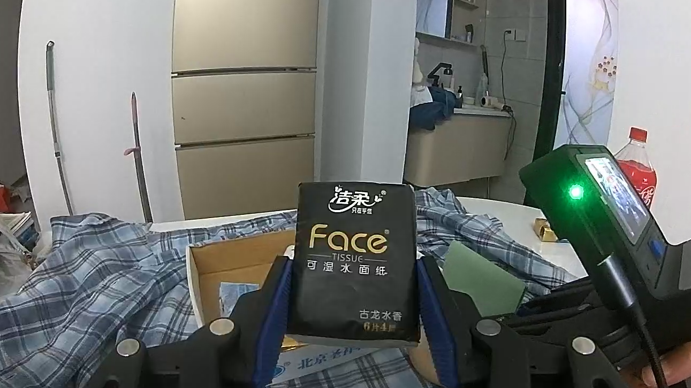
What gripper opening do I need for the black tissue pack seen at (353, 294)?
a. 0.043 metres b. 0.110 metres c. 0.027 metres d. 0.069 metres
a
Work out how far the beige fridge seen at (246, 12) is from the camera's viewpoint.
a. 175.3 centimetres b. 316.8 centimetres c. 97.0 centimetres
c
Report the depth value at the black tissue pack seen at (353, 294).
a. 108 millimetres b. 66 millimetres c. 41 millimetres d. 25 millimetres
a
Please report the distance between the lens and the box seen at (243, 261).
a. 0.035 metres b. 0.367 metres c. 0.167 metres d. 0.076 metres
b
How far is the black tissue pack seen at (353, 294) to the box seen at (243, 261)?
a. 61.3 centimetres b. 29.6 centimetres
b
